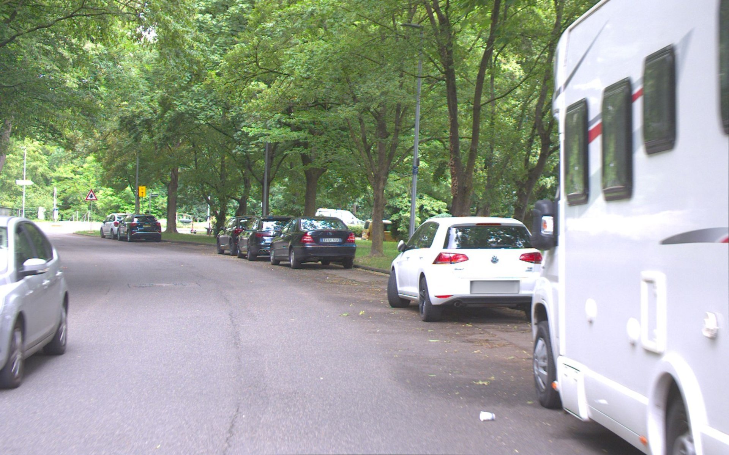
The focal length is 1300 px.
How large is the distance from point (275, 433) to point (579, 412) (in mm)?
2112

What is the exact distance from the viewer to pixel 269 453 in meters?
8.14

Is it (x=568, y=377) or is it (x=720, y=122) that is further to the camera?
(x=568, y=377)

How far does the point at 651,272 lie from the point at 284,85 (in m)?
34.7

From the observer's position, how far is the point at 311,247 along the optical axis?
3442 centimetres

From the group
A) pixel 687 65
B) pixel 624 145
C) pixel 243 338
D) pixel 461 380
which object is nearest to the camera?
pixel 687 65

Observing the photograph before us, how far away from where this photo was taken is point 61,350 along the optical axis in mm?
14195

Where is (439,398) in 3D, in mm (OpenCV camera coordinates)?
(645, 1450, 10813)

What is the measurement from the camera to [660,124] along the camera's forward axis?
6363 mm

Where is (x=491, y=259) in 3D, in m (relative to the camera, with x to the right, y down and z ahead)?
(1.76, 0.49, 17.60)

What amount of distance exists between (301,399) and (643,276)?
14.2ft

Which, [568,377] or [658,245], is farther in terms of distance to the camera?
[568,377]

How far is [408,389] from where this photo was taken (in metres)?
11.2

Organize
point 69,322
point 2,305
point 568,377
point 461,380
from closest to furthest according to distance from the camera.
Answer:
point 568,377
point 2,305
point 461,380
point 69,322

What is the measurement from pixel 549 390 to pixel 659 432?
3697 mm

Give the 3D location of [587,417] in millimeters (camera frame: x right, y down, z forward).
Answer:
(1403, 1208, 8114)

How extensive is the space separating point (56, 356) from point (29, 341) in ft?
7.93

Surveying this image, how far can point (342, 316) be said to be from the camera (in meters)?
19.1

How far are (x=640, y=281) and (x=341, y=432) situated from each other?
2955 millimetres

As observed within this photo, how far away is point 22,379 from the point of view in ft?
37.0

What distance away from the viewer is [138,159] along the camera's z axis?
7672cm

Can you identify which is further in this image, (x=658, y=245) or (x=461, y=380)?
(x=461, y=380)

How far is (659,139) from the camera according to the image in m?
6.30
